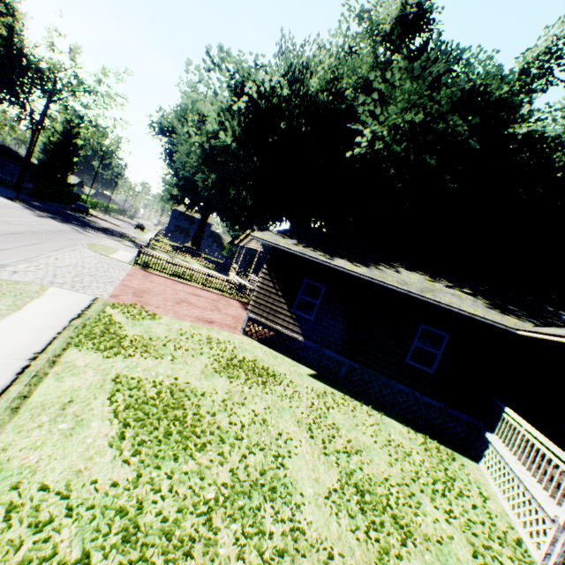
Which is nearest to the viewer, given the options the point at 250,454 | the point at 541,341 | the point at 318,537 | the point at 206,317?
the point at 318,537

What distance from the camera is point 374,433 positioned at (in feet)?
27.8

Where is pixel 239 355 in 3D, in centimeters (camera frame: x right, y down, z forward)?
(-160, 273, 1057)

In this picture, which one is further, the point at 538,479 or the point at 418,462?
the point at 418,462

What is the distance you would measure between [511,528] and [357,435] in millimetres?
3648

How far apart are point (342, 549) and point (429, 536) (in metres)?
2.14

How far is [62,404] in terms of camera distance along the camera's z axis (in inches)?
192

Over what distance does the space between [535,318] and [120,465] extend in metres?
13.4

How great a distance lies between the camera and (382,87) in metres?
12.7

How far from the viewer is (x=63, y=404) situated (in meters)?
4.89

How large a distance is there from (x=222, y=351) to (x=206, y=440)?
16.2 ft

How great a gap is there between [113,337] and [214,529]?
19.5 feet

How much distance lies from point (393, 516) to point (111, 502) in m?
4.81

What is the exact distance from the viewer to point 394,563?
14.1 ft

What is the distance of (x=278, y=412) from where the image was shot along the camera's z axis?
748 centimetres

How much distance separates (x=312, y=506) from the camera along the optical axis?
4.81m

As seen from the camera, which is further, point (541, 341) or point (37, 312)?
point (541, 341)

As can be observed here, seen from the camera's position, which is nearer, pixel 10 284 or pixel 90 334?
pixel 90 334

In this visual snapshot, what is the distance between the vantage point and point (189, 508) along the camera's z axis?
3.89m

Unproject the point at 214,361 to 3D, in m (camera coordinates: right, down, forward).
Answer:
(-2.19, 2.56, 9.16)

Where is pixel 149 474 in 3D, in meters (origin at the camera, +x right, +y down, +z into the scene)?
(-1.97, 2.85, 4.20)

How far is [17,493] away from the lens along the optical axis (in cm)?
329

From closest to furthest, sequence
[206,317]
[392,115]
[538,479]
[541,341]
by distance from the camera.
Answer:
[538,479]
[541,341]
[392,115]
[206,317]
